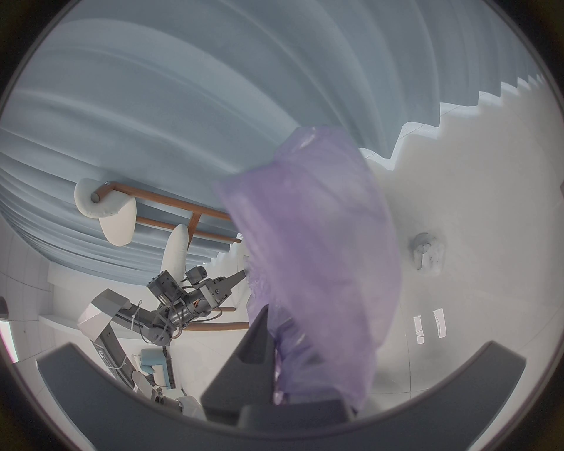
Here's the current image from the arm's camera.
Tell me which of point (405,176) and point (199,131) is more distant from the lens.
Point (405,176).

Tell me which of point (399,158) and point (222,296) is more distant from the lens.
Point (399,158).

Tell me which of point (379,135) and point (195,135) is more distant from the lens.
Point (379,135).

